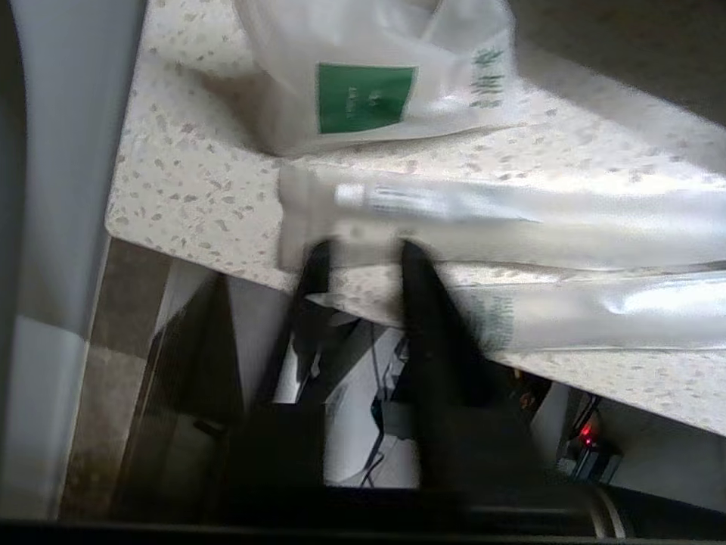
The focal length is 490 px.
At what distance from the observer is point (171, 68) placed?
168 mm

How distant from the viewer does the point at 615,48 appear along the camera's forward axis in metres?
0.174

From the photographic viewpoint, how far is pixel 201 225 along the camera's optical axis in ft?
0.627

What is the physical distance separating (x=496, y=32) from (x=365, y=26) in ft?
0.126

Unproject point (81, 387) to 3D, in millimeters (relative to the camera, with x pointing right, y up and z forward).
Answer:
(-315, -128, 520)

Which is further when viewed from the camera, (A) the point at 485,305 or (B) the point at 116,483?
(B) the point at 116,483

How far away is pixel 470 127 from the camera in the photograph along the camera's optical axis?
0.580 ft

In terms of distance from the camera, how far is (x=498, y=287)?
0.200 m

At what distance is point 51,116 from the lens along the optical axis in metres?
0.392

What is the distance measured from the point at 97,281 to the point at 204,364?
2.555ft

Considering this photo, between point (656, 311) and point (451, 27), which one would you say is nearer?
point (451, 27)

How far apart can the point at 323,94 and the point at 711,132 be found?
0.144 m

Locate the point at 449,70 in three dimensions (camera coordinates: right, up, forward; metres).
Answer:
(0.025, 0.059, 0.146)

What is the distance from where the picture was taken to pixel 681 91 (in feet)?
0.594

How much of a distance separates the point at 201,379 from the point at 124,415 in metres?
0.700

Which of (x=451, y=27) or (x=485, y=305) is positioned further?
(x=485, y=305)

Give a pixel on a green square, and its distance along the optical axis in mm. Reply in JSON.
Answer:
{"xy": [372, 94], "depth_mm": 151}

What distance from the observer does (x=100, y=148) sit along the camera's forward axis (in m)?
0.404
